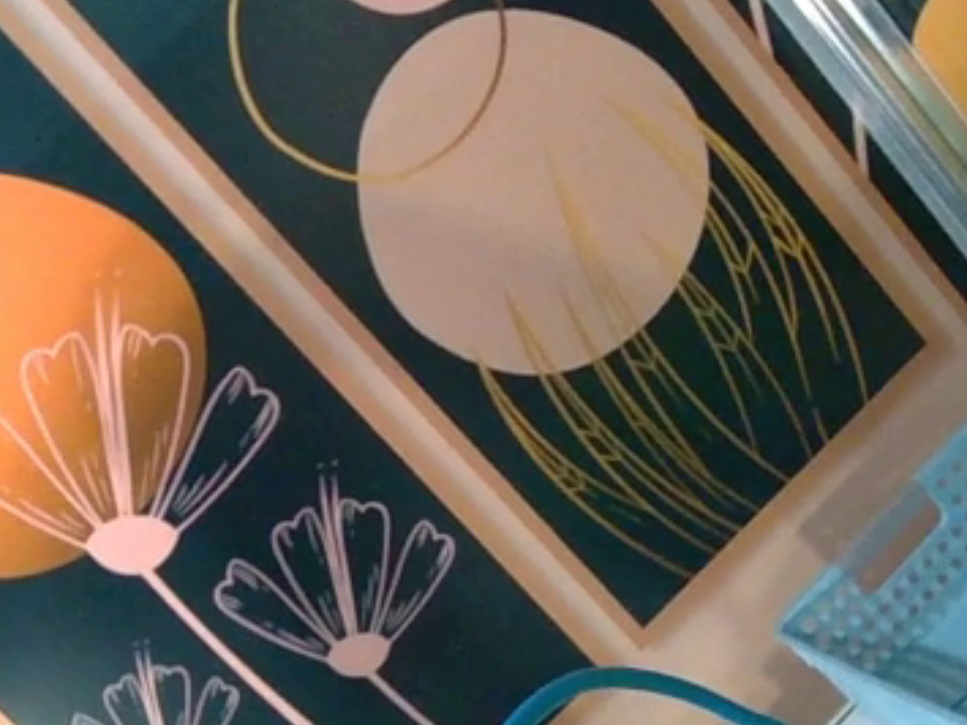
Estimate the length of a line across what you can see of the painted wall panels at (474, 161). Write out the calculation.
True span ~ 30.8 cm
Edges: (329, 294), (649, 2)
Span in the image = sqrt((649 - 329)**2 + (294 - 2)**2) = 433 px
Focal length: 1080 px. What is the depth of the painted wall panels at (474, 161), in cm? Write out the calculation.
Depth = focal length * true span / span in the image = 1080 * 30.8 / 433 = 76.8 cm
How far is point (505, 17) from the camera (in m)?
0.74
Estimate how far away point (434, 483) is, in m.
0.75
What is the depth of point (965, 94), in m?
0.75
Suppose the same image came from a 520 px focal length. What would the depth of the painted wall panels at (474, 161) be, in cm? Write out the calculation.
Depth = focal length * true span / span in the image = 520 * 30.8 / 433 = 37.0 cm
